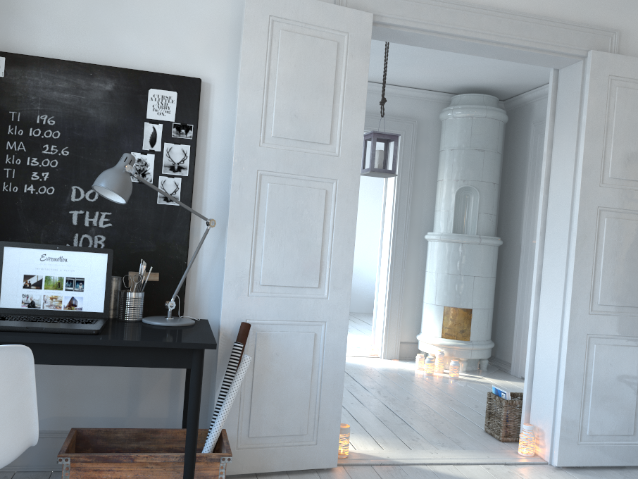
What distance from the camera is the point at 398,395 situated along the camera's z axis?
493cm

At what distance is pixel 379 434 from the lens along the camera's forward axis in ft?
12.7

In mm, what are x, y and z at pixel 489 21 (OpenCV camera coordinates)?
(916, -1174, 3377)

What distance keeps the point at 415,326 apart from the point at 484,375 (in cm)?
91

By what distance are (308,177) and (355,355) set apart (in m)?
3.75

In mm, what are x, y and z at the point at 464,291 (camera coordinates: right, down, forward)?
(1409, 502, 6036)

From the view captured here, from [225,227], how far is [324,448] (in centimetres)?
123

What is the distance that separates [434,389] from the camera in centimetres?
522

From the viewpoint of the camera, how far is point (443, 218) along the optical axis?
20.4 ft

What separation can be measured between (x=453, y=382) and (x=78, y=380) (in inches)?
141

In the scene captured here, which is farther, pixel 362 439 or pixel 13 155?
pixel 362 439

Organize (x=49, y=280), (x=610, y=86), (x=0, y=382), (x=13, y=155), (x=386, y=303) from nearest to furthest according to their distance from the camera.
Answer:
(x=0, y=382) < (x=49, y=280) < (x=13, y=155) < (x=610, y=86) < (x=386, y=303)

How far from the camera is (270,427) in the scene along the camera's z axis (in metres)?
3.05

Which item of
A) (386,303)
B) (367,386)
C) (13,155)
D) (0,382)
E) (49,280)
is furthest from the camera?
(386,303)

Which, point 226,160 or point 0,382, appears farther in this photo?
point 226,160

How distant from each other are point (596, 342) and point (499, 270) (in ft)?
10.4

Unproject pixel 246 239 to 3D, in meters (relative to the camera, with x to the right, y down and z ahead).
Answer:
(-0.35, 0.00, 2.97)

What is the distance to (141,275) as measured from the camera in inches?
110

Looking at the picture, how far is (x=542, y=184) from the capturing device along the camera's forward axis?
12.6 feet

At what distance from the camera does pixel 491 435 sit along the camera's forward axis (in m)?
4.02

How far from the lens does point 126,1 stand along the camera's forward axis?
9.81ft

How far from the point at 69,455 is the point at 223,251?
116 centimetres

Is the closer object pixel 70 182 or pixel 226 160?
pixel 70 182
